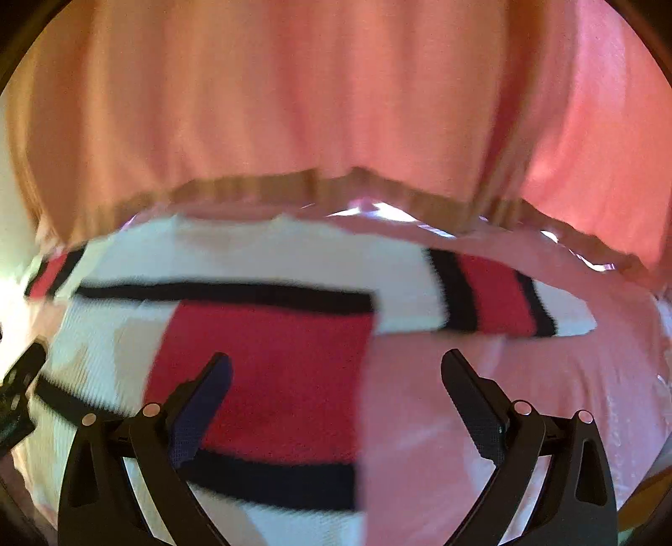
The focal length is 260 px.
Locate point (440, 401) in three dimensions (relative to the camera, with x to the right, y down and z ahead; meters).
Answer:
(0.105, 0.124, 0.233)

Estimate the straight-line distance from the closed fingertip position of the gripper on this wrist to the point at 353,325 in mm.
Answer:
154

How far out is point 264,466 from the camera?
172 mm

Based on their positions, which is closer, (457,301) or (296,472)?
(296,472)

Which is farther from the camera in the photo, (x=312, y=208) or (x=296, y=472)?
(x=312, y=208)

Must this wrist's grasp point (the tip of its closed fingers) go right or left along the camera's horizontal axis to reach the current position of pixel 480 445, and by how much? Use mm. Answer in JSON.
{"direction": "right", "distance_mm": 49}

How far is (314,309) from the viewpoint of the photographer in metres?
0.299

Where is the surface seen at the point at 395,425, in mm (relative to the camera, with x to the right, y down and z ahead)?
(55, 138, 219)

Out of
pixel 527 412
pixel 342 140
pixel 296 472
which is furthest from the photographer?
pixel 342 140

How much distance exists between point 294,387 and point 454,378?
172mm

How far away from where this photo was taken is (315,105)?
13.12 inches

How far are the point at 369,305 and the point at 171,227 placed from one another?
0.390 meters

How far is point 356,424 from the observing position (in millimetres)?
206

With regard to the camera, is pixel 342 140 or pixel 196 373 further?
pixel 342 140

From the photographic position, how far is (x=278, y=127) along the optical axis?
36.8cm

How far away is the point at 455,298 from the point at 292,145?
1.156 ft

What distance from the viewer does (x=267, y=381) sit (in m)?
0.233

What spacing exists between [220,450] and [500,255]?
1.618ft

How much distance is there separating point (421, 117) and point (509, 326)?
1.050ft

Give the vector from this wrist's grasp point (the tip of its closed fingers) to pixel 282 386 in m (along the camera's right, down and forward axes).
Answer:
(-0.053, 0.063, 0.101)

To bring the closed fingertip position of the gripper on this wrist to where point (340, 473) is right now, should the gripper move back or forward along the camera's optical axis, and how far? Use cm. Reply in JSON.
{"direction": "forward", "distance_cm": 4.4}

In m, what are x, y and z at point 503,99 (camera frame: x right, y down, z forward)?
(0.262, -0.287, 0.273)

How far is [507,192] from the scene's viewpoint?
41.3 centimetres

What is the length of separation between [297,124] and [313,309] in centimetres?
30.3

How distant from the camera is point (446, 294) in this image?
1.052 ft

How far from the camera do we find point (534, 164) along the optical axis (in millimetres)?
377

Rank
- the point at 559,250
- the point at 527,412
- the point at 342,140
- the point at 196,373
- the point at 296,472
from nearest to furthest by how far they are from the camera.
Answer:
1. the point at 527,412
2. the point at 296,472
3. the point at 196,373
4. the point at 342,140
5. the point at 559,250
